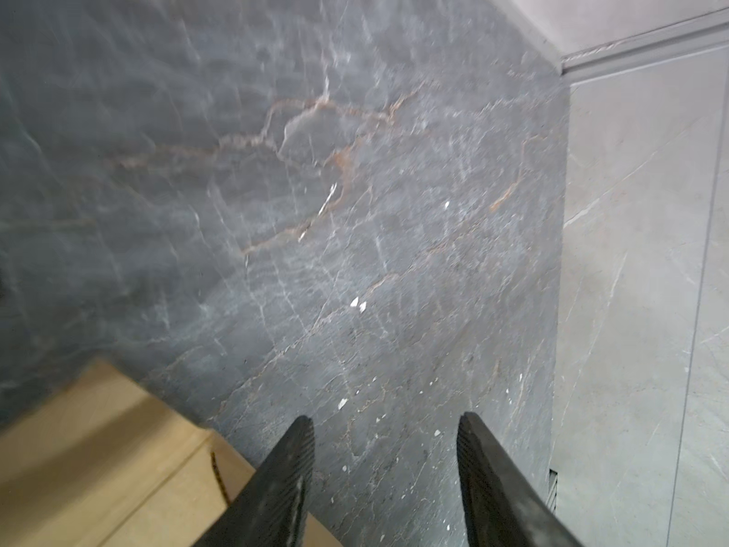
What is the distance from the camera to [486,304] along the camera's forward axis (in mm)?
295

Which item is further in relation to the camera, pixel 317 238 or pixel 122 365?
pixel 317 238

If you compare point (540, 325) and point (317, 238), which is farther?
point (540, 325)

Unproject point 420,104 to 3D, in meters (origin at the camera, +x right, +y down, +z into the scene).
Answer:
(0.037, -0.103, 0.192)

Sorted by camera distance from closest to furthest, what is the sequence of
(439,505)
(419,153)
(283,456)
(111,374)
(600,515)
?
1. (283,456)
2. (111,374)
3. (419,153)
4. (439,505)
5. (600,515)

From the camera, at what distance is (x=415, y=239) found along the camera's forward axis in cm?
20.4

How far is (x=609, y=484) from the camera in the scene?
1.812 feet

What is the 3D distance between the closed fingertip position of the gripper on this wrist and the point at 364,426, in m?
0.100

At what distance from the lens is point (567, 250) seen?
1.686ft

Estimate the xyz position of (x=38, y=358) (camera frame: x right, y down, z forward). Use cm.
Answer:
(-8.9, 2.2, 9.2)

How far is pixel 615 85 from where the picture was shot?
426 mm

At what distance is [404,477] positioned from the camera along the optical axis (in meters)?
0.225

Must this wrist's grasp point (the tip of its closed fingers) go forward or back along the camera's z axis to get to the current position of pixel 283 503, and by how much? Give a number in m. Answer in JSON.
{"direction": "back", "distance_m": 0.018}

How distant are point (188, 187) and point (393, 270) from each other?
116 millimetres

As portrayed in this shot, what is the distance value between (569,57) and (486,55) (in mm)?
282

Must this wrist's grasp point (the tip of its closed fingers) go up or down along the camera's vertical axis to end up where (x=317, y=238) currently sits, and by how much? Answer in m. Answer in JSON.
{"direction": "up", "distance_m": 0.063}

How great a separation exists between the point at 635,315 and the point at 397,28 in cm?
55.5

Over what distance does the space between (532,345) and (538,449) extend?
0.204m

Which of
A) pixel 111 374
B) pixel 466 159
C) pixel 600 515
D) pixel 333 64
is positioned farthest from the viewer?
pixel 600 515

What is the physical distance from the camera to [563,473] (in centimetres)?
60.6

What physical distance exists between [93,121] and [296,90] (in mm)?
72

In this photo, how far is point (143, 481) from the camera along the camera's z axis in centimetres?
11.3

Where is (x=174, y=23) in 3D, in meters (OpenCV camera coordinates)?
(-0.061, -0.077, 0.102)

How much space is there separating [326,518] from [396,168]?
7.50 inches

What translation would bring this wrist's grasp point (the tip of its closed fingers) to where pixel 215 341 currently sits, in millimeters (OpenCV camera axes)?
(-64, -23, 27)

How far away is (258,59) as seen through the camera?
121 millimetres

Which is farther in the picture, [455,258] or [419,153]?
[455,258]
